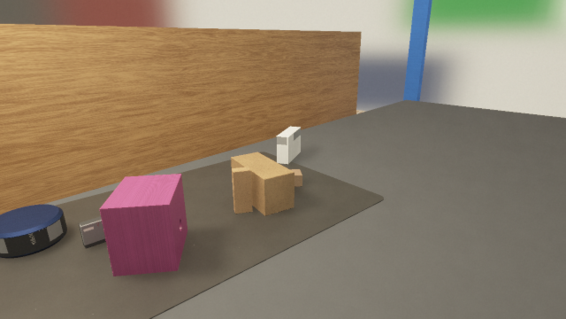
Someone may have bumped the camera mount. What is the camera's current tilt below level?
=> 19°
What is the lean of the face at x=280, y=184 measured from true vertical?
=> 0°
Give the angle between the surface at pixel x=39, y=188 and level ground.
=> 90°
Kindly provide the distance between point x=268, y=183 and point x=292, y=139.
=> 25.1 centimeters
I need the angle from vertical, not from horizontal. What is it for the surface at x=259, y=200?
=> 0°
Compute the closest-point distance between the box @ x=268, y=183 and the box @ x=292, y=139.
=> 11.1 centimeters
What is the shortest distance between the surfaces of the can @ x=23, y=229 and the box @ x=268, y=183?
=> 25.3 centimeters
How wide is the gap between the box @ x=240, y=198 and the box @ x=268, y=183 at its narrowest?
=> 0.5 centimeters
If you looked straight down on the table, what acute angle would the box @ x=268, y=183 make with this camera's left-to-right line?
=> 58°
